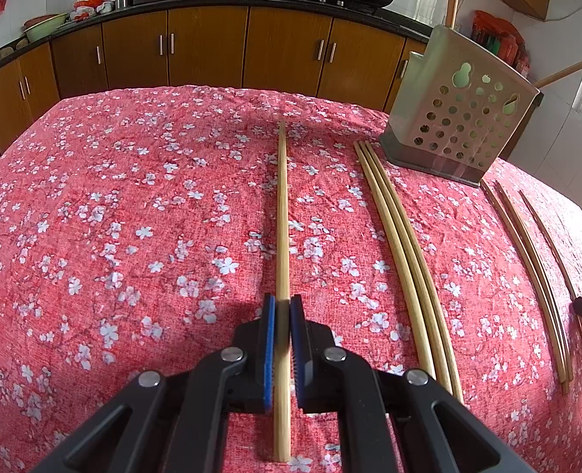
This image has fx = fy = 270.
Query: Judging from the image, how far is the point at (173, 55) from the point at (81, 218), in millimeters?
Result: approximately 1231 millimeters
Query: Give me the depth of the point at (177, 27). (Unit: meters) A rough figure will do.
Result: approximately 0.83 meters
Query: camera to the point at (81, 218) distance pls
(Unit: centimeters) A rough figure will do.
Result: approximately 14 centimeters
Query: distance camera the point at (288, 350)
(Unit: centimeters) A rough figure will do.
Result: approximately 11 centimeters
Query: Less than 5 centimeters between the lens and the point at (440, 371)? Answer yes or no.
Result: no
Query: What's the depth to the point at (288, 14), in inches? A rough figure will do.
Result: approximately 34 inches
